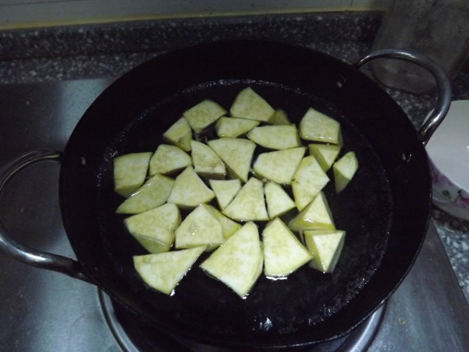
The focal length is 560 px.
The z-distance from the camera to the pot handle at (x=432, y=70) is 18.9 inches.
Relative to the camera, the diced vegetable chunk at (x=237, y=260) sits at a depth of 18.3 inches.
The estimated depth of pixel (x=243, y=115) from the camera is 22.0 inches.
